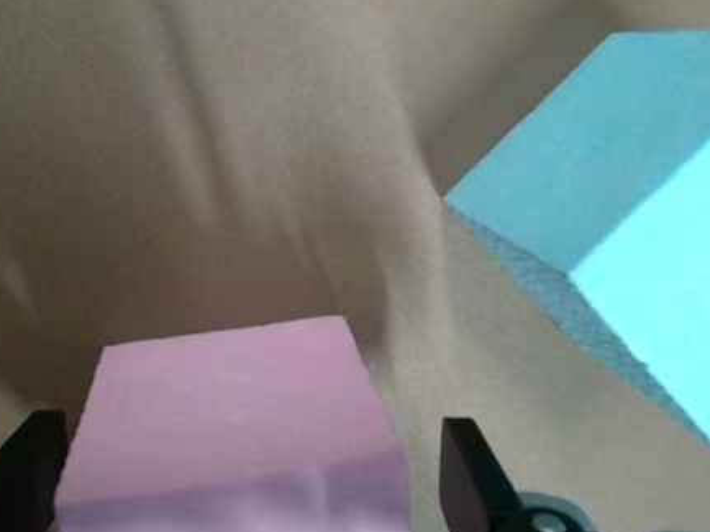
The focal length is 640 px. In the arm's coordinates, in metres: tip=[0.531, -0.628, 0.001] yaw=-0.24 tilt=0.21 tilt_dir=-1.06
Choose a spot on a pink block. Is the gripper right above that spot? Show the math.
Pink block: pixel (232, 449)
Where the gripper would land: (252, 429)
Error right in the picture ≈ -0.007 m
Error up in the picture ≈ 0.028 m, ignoring height (the point only appears below the landing spot because of the viewpoint)
Picture right, in the arm's axes = (cos(yaw), sin(yaw)) = (cos(-0.24), sin(-0.24)) = (0.971, -0.238)
Picture up, in the arm's axes = (-sin(yaw), cos(yaw)) = (0.238, 0.971)
Move = error right × picture right + error up × picture up = -0.007 × (0.971, -0.238) + 0.028 × (0.238, 0.971) = (0.000, 0.029) m
New position = tip + move = (0.531, -0.628) + (0.000, 0.029) = (0.531, -0.599) m
Length of the move = √(0.000² + 0.029²) = 0.029 m
Lined up (within 0.02 m)? 0.029 ≥ 0.02, so no
